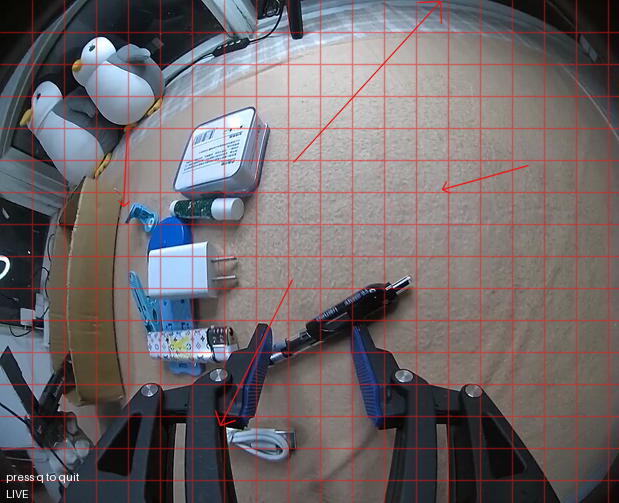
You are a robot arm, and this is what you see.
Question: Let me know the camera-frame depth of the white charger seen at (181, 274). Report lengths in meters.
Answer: around 0.135 m

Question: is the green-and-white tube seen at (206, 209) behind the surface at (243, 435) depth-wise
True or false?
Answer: true

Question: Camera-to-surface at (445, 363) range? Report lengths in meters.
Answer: around 0.107 m

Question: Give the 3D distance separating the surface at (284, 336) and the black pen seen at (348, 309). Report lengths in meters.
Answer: around 0.044 m

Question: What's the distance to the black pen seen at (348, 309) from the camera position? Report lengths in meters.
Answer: around 0.117 m

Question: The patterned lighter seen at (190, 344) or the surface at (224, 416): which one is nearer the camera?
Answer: the surface at (224, 416)

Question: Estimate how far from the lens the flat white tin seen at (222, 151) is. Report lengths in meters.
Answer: around 0.147 m

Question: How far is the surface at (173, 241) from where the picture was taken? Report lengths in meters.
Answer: around 0.162 m

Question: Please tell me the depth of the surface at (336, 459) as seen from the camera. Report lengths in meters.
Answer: around 0.113 m

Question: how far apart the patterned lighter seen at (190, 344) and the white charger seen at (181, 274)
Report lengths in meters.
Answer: around 0.046 m

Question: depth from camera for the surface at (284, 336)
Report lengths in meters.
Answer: around 0.137 m

